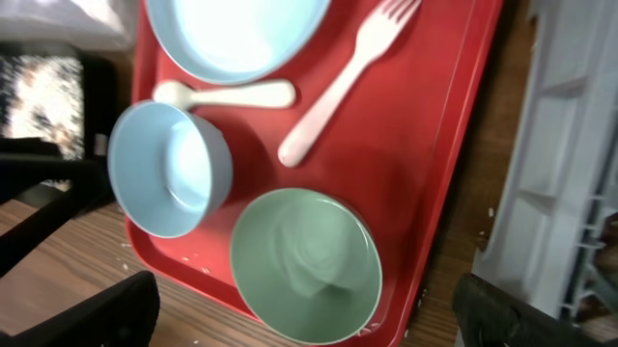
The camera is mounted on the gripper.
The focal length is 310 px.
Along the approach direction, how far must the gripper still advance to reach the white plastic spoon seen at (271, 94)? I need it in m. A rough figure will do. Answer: 0.19
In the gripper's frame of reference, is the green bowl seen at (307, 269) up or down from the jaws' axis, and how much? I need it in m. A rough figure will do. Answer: down 0.12
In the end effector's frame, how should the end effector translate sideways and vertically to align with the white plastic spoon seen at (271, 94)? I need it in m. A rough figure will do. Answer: left 0.03, then up 0.02
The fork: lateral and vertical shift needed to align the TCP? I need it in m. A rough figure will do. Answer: right 0.05, then up 0.07
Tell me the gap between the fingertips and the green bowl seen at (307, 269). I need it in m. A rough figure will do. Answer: 0.18
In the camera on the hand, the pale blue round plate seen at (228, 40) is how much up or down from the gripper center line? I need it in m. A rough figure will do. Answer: up 0.06
